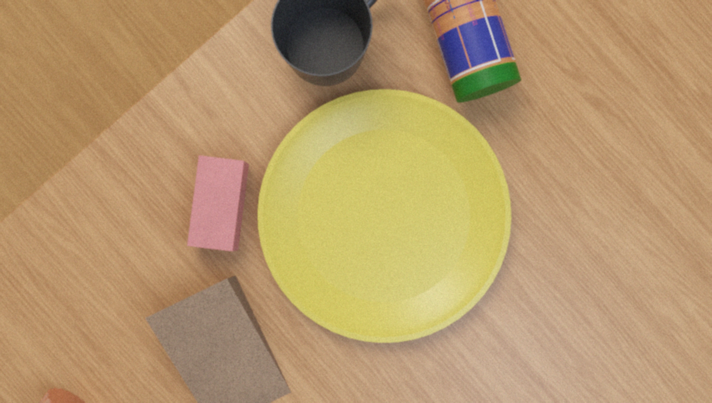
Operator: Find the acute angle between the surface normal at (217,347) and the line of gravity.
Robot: About 21 degrees
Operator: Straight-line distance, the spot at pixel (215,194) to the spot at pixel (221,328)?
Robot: About 12 centimeters
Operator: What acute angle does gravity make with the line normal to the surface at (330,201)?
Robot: About 0 degrees
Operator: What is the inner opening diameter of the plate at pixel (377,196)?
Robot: About 22 centimeters
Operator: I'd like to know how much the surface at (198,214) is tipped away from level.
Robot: About 0 degrees
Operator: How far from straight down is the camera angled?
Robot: About 2 degrees
